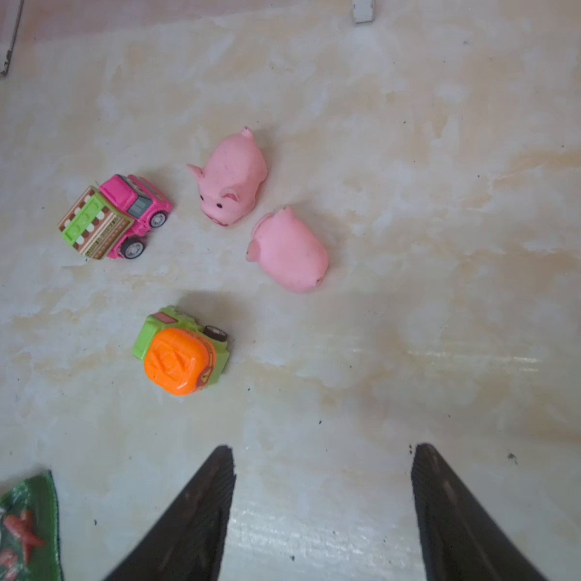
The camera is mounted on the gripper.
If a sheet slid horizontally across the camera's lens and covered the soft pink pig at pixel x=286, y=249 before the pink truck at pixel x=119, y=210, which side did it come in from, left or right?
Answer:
Right.
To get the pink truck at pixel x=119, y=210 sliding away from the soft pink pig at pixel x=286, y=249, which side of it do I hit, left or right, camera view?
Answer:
Right.
